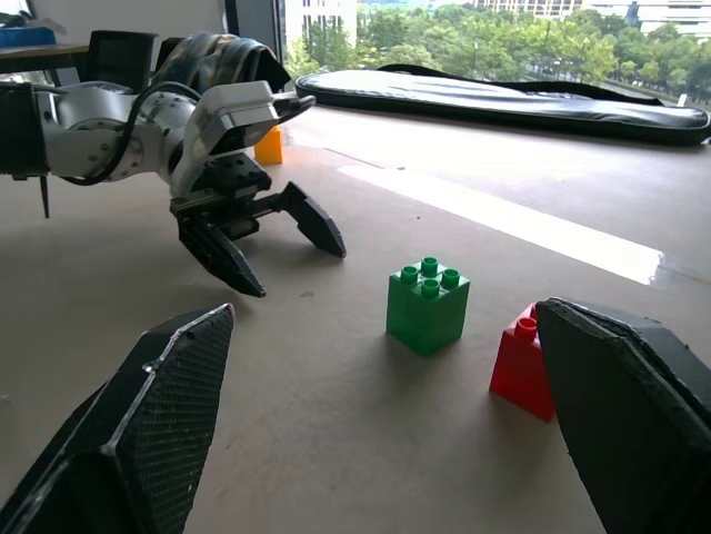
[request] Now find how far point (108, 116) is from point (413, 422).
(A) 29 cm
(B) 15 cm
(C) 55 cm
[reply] A
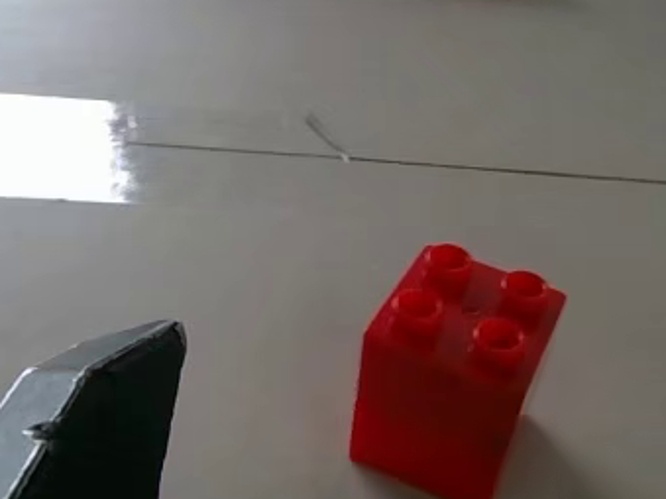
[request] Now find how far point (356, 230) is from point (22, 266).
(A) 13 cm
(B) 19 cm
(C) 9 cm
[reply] C
